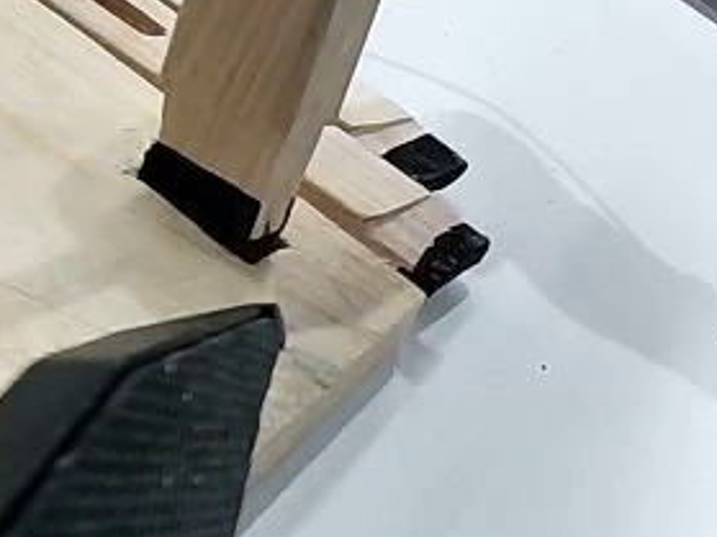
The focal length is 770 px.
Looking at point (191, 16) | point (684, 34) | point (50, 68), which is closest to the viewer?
point (191, 16)

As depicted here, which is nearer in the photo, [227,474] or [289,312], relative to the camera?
[227,474]

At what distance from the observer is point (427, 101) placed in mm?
333

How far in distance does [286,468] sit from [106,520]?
0.374 ft

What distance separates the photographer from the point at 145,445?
0.242 feet

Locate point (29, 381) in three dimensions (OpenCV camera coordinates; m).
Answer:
(-0.027, 0.010, 0.074)

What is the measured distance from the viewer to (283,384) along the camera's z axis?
170 millimetres

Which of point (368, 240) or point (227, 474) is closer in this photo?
point (227, 474)

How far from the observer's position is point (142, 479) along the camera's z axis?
0.240 feet

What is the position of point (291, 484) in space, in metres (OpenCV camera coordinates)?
(-0.014, 0.048, 0.177)

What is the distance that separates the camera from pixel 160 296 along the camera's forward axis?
174mm

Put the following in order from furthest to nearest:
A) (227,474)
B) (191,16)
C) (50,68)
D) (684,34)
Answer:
(684,34) → (50,68) → (191,16) → (227,474)

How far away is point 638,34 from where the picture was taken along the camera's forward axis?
0.533 meters

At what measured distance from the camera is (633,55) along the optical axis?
493mm

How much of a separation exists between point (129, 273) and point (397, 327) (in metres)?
0.063

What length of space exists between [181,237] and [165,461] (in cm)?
11.7

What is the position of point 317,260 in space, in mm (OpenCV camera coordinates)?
(-10, -2, 203)

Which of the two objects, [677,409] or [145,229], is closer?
[145,229]

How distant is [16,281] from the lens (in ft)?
0.533

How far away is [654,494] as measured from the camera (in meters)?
0.213

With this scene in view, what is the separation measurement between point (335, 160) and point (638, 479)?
0.131 m

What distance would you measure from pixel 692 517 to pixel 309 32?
0.549 feet

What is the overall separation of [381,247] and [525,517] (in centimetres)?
8.4
